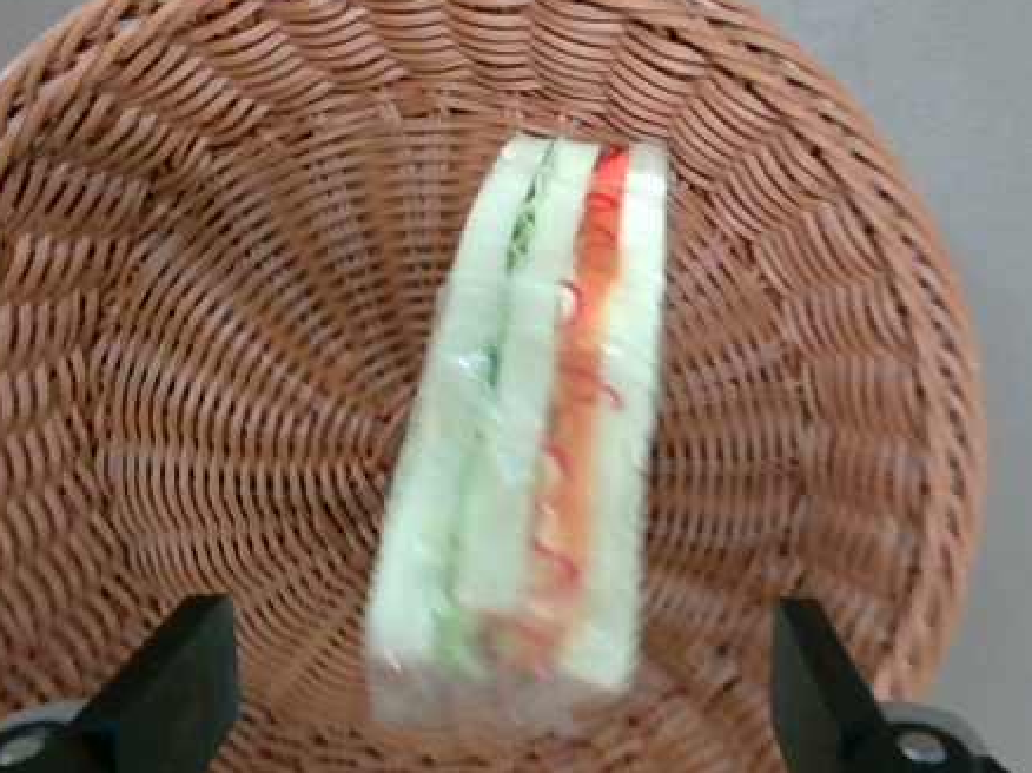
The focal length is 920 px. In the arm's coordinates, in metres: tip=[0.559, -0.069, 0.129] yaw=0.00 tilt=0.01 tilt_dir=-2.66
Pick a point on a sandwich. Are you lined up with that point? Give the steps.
Sandwich: at (528, 427)
Going straight down, the gripper lands at: (515, 585)
Error right in the image ≈ 0.001 m
Error up in the image ≈ 0.023 m
Image right, in the arm's axes = (cos(yaw), sin(yaw)) = (cos(0.00), sin(0.00)) = (1.000, 0.000)
Image up, in the arm's axes = (-sin(yaw), cos(yaw)) = (0.000, 1.000)
Move = error right × image right + error up × image up = 0.001 × (1.000, 0.000) + 0.023 × (0.000, 1.000) = (0.001, 0.023) m
Goal = tip + move = (0.559, -0.069) + (0.001, 0.023) = (0.560, -0.046) m
Distance to move = √(0.001² + 0.023²) = 0.023 m
Lined up (within 0.02 m)? 0.023 ≥ 0.02, so no
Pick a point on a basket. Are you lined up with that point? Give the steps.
Basket: at (126, 331)
Going straight down, the gripper lands at: (515, 585)
Error right in the image ≈ -0.126 m
Error up in the image ≈ 0.030 m
Image right, in the arm's axes = (cos(yaw), sin(yaw)) = (cos(0.00), sin(0.00)) = (1.000, 0.000)
Image up, in the arm's axes = (-sin(yaw), cos(yaw)) = (0.000, 1.000)
Move = error right × image right + error up × image up = -0.126 × (1.000, 0.000) + 0.030 × (0.000, 1.000) = (-0.126, 0.030) m
Goal = tip + move = (0.559, -0.069) + (-0.126, 0.030) = (0.433, -0.039) m
Distance to move = √((-0.126)² + 0.030²) = 0.130 m
Lined up (within 0.02 m)? 0.130 ≥ 0.02, so no
